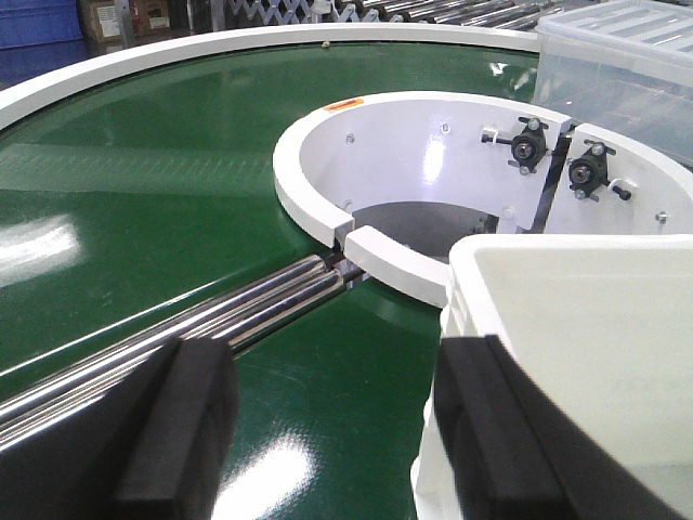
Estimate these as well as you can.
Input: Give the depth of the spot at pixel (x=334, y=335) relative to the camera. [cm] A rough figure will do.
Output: 56 centimeters
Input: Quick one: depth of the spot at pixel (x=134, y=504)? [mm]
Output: 77 millimeters
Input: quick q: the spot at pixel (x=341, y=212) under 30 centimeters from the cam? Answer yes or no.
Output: No
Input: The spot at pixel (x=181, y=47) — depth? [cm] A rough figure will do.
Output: 128 centimeters
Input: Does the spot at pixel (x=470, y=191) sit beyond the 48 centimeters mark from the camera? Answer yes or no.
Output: Yes
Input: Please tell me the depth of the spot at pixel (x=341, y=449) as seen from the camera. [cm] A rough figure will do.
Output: 45 centimeters
